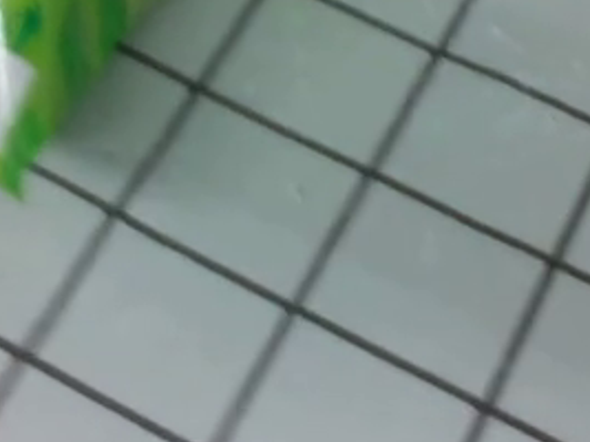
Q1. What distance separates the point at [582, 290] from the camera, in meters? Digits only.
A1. 0.312

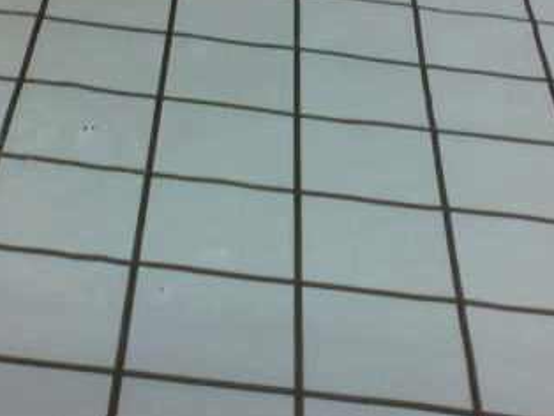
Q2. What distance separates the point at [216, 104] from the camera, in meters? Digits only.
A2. 0.367

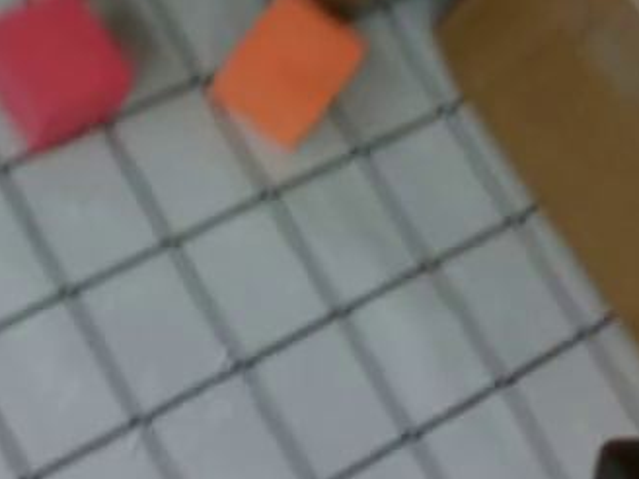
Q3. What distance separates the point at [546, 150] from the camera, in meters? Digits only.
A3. 0.418

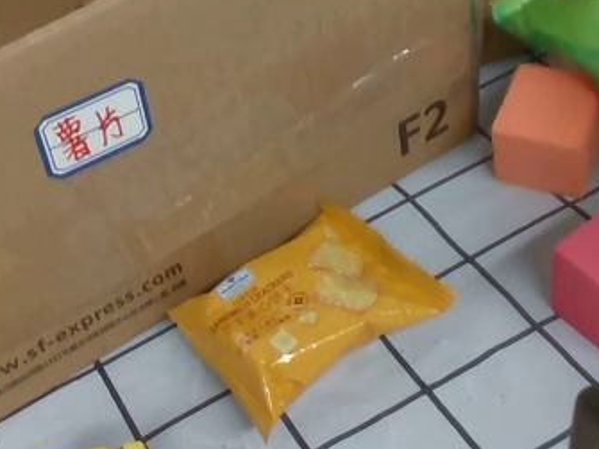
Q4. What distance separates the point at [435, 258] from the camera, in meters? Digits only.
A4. 0.423

